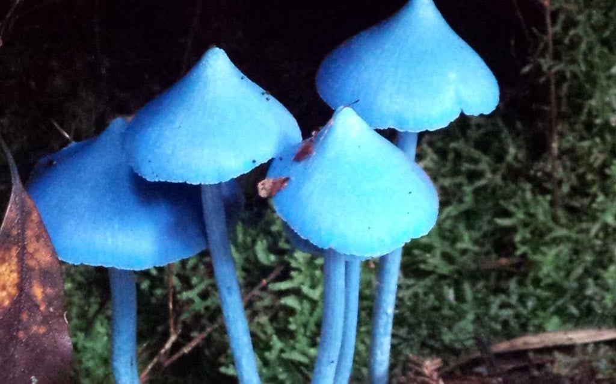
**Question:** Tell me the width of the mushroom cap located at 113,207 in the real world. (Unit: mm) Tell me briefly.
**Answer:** The width across the mushroom cap located at 113,207 works out to 29mm.

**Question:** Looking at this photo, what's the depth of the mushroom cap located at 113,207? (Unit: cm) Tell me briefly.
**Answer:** Seen from the camera, the mushroom cap located at 113,207 lies at a depth of 17.4cm.

